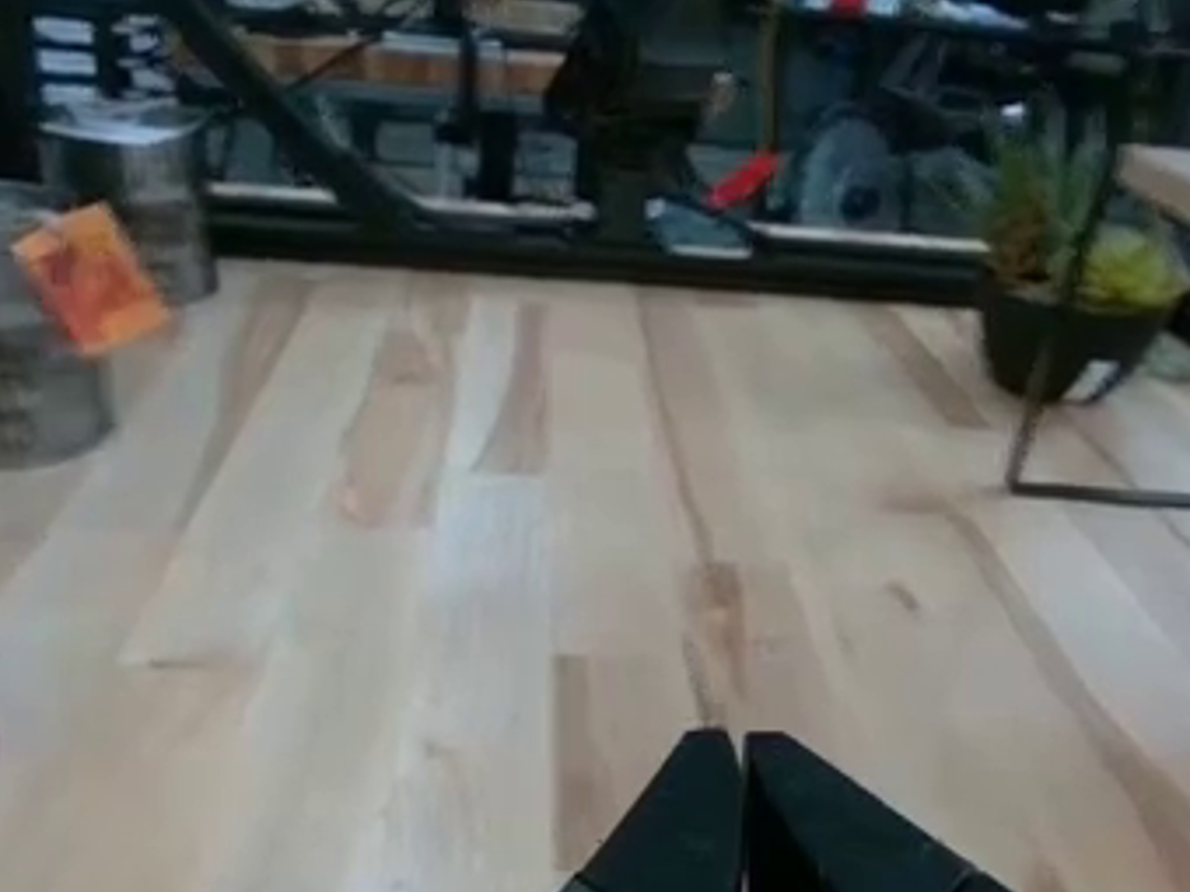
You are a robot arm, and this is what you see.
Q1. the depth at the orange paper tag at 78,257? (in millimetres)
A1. ~414 mm.

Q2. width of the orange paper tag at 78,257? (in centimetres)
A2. ~4 cm.

